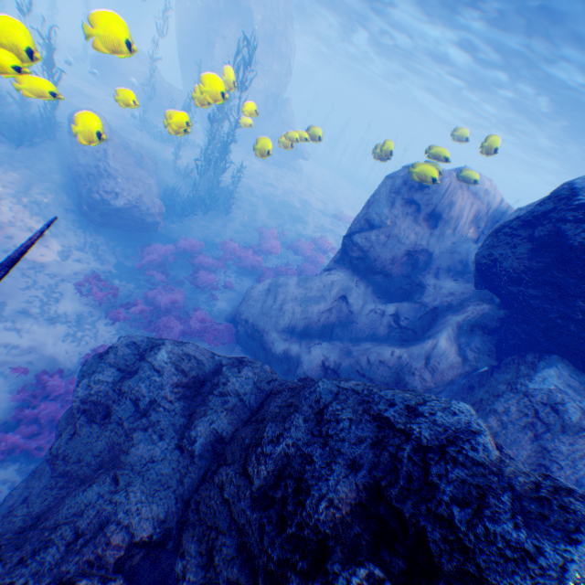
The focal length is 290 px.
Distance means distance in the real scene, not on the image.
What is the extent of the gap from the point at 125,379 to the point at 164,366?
597 millimetres

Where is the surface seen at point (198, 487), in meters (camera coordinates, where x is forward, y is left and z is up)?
(3.19, 1.02, -2.13)

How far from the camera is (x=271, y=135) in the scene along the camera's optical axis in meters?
28.7

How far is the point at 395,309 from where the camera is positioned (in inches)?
341

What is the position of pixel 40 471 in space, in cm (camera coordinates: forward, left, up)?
(514, 442, -314)

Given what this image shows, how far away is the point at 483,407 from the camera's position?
4902 mm

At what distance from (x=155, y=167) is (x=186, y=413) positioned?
16295mm

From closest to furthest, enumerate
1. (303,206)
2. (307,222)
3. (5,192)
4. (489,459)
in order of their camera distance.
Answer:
1. (489,459)
2. (5,192)
3. (307,222)
4. (303,206)

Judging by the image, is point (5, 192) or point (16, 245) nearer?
point (16, 245)

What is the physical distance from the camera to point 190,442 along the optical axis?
3.60 metres

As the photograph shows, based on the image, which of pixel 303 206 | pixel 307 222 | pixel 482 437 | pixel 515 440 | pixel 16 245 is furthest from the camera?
pixel 303 206

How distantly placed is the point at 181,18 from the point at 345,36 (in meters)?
15.4

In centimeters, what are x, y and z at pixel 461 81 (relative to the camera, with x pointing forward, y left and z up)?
(2336, -1347, 1683)

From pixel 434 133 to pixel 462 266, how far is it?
68.7 metres

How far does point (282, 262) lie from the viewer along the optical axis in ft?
54.6

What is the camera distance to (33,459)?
655 cm

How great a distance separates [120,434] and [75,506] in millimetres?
859

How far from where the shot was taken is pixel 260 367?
4895 mm

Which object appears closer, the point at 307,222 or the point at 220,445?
the point at 220,445

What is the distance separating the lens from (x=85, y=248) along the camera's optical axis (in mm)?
11539

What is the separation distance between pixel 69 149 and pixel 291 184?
56.7 ft

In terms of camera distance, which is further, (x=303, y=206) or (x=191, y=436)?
(x=303, y=206)

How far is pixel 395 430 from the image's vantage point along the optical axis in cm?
255
